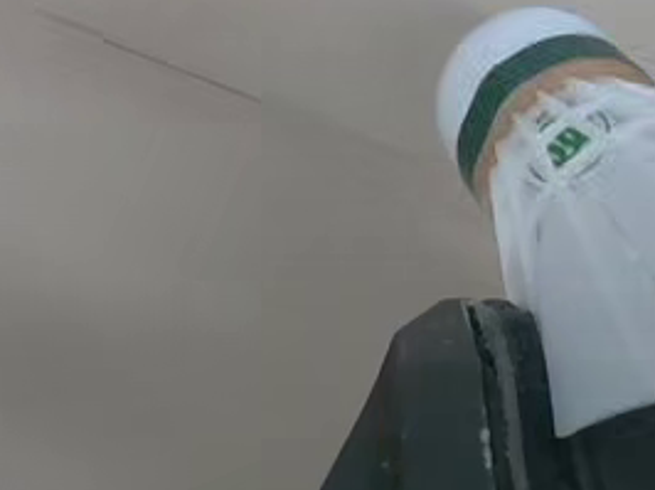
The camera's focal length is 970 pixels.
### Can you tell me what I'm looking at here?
A close-up of a shuttlecock beside a dark gripper part, against a plain greyish-beige surface.

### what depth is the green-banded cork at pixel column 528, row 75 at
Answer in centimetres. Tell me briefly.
10.3 centimetres or so.

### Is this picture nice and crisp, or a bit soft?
It's a bit soft, with fine details looking smeared.

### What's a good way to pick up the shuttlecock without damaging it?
Hold it gently by its firm rounded base rather than squeezing the delicate skirt.

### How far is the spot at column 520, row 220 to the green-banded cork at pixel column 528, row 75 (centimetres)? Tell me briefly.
Somewhere around 2.0 centimetres.

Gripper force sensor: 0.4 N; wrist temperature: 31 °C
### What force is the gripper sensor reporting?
0.4 N

